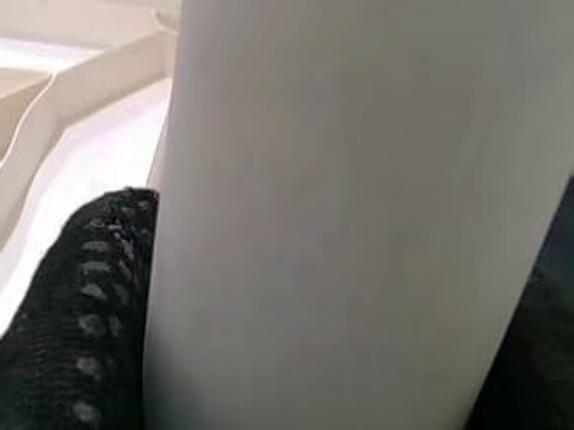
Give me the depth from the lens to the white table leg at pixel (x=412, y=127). 5.3 centimetres.
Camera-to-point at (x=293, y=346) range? 5.8 centimetres.
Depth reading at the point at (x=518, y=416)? 6.6 centimetres.
